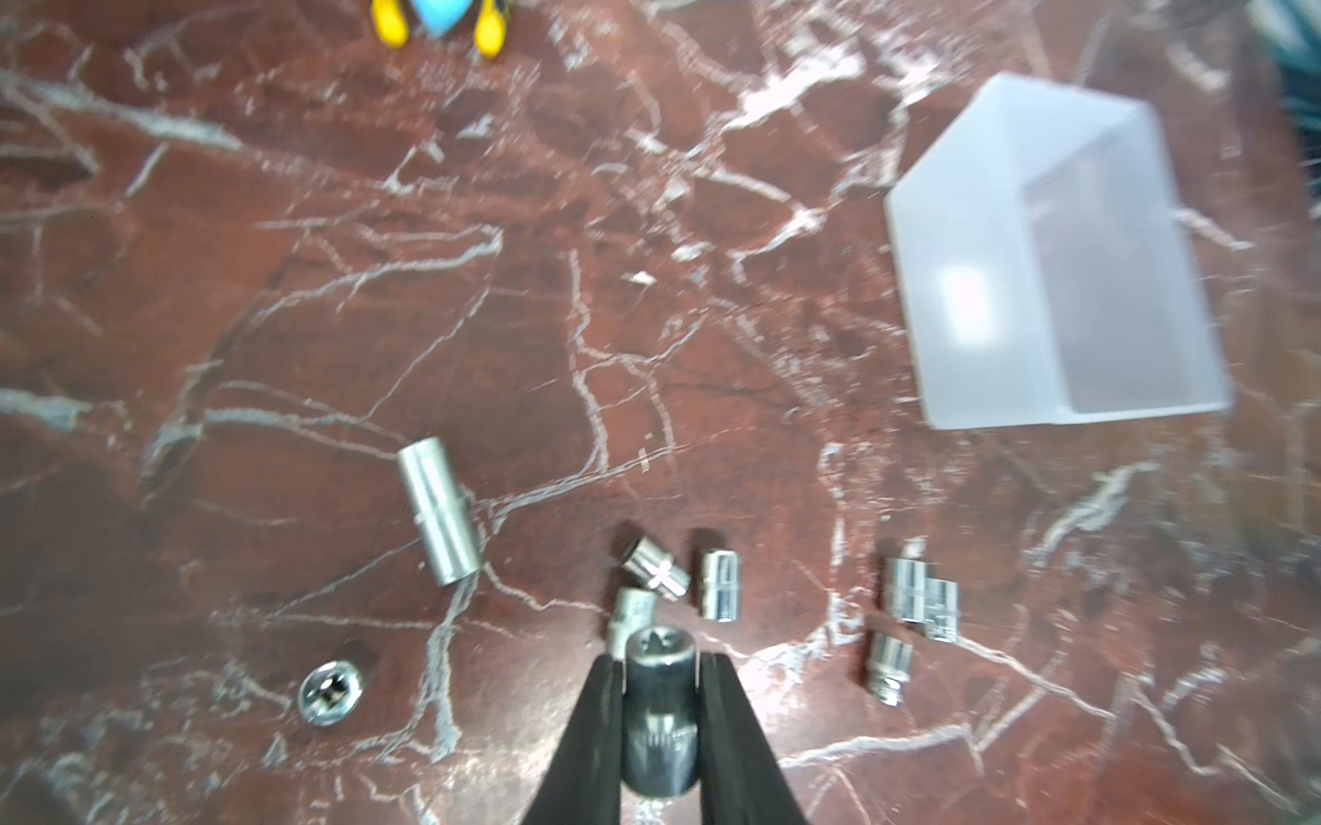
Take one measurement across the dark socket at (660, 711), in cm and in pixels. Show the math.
True size ≈ 1.2 cm
Edges: (623, 711), (697, 712)
Size in the image = √((697 − 623)² + (712 − 711)²) = 74 px
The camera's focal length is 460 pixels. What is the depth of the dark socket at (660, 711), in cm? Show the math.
Depth = focal length × true size ÷ size in the image = 460 × 1.2 ÷ 74 = 7.5 cm
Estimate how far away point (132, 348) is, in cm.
15.8
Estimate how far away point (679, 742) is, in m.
0.075
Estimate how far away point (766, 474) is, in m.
0.218
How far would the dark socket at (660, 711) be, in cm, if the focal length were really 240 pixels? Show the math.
Depth = focal length × true size ÷ size in the image = 240 × 1.2 ÷ 74 = 3.9 cm
